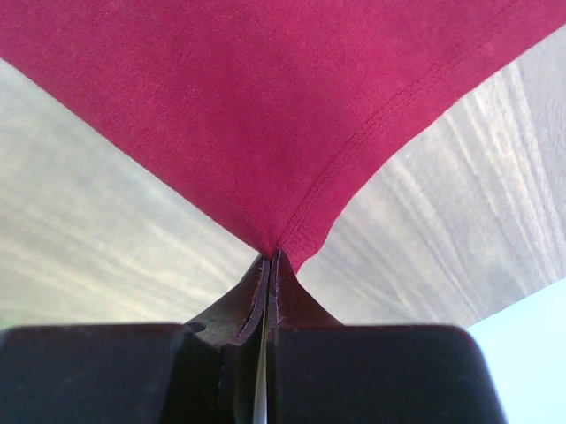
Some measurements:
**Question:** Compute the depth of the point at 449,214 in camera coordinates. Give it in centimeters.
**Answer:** Approximately 21.7 cm.

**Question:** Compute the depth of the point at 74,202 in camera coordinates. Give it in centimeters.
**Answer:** Approximately 16.6 cm.

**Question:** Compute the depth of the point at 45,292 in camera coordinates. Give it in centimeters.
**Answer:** Approximately 19.8 cm.

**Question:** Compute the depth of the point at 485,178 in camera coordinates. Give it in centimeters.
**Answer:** Approximately 20.4 cm.

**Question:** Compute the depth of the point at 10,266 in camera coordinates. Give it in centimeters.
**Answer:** Approximately 18.2 cm.

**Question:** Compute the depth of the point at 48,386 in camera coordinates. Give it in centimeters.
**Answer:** Approximately 3.0 cm.

